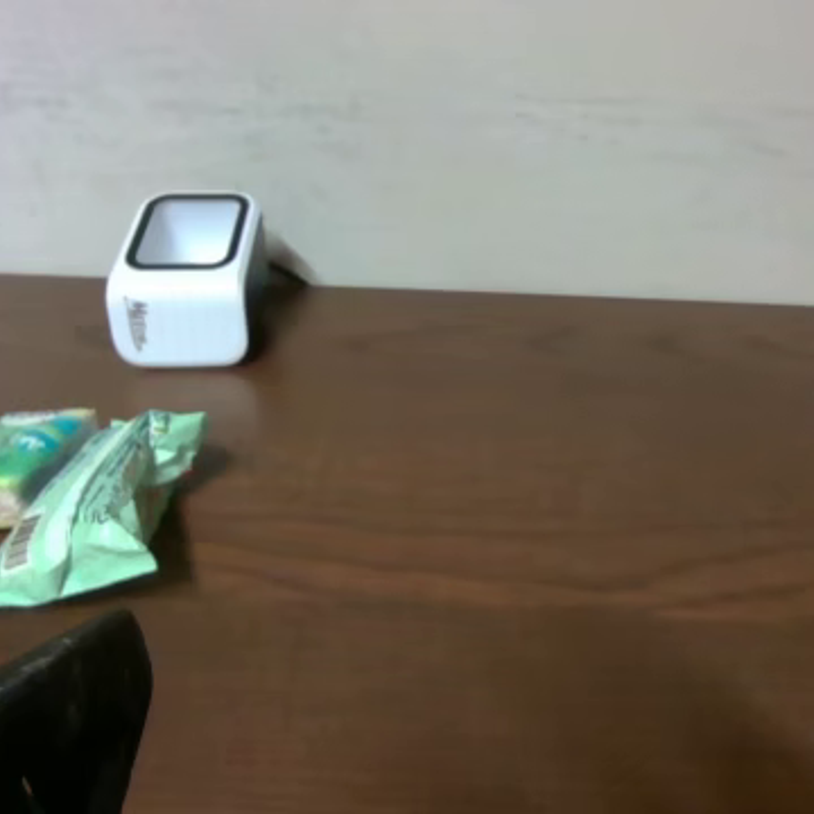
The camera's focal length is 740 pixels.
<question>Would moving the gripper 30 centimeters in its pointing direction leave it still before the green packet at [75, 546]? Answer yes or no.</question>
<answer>No</answer>
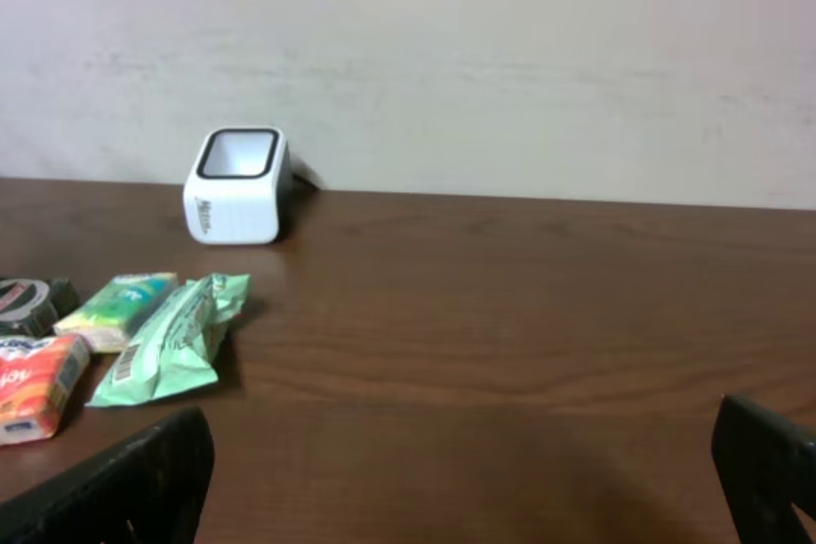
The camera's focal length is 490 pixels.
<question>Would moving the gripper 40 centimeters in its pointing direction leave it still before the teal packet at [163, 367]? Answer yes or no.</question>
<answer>No</answer>
